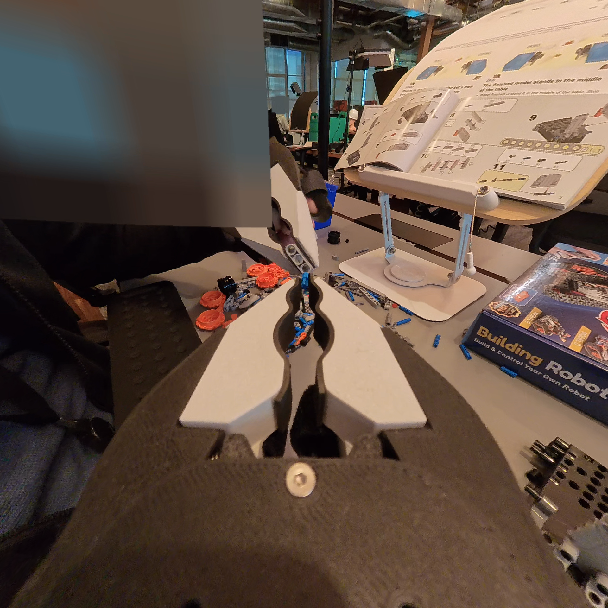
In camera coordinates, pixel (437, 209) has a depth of 251cm.
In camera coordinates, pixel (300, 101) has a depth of 289cm.
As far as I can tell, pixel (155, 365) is 29cm from the camera.
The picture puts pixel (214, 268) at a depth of 51cm.
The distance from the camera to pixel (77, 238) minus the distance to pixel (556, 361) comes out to 6cm.
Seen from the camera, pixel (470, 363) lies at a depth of 31cm.
